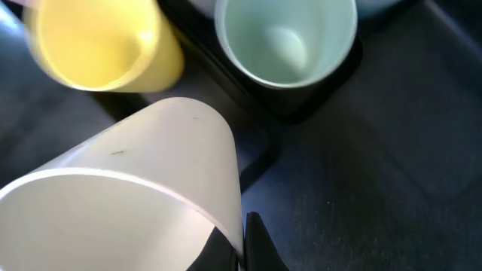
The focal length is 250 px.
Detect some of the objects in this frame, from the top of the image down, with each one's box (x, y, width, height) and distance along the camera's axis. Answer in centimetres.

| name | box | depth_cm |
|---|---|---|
| yellow cup | [24, 0, 160, 93] | 16.5 |
| black plastic tray | [158, 0, 205, 123] | 21.4 |

